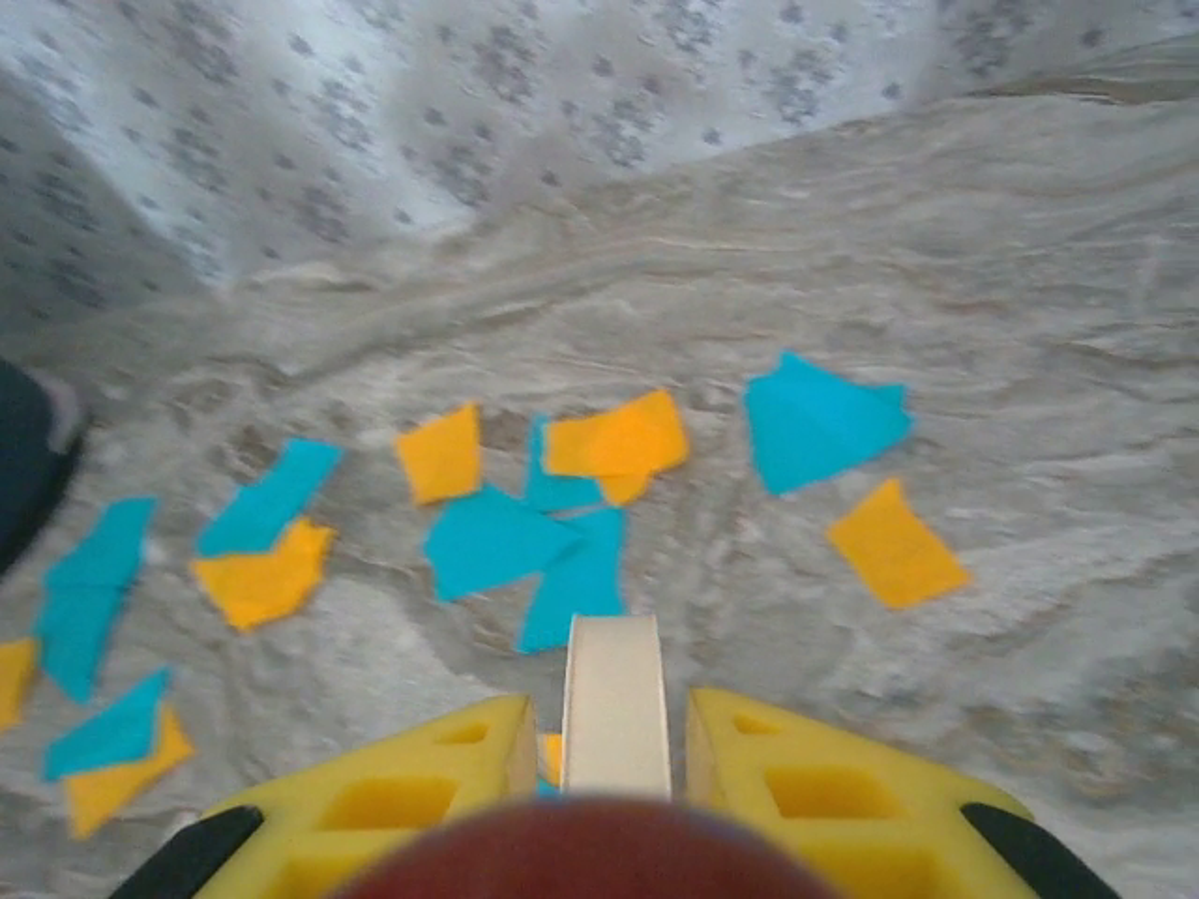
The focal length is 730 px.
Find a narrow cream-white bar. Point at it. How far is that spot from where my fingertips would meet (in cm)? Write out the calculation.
Where the fingertips would meet: at (610, 727), depth ≈ 9.3 cm
Narrow cream-white bar: at (613, 710), depth ≈ 9.9 cm
Ahead = object depth − fingertip depth = 9.9 − 9.3 = 0.6 cm
Right of the fingertips ≈ 0.1 cm
Down from the fingertips ≈ 0.0 cm
Straight-line distance = √(ahead² + right² + down²) = √(0.6² + 0.1² + 0.0²) = 0.6 cm
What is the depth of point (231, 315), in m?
0.56
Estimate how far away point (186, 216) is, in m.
0.55
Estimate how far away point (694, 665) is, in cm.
30.5
